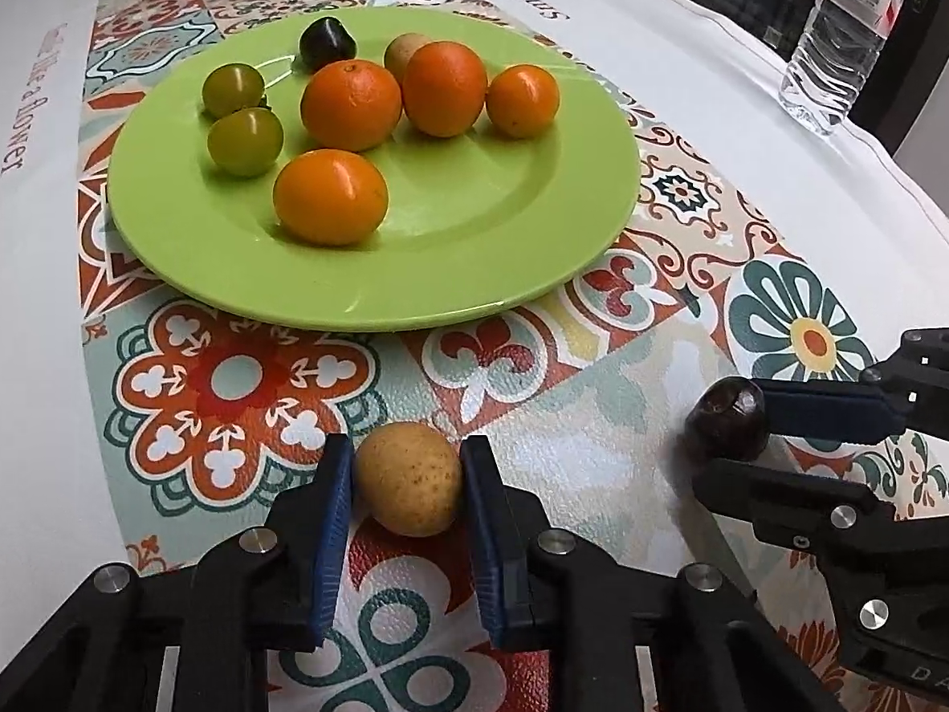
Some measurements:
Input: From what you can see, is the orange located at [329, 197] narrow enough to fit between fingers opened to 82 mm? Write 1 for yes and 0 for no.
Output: 1
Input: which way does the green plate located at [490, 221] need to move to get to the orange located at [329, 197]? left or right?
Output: Left
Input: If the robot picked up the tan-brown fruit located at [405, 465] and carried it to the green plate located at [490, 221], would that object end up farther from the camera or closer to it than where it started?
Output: Farther
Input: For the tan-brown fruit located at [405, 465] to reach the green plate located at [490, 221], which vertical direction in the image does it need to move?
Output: Up
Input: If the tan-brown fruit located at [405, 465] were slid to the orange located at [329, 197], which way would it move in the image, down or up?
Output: Up
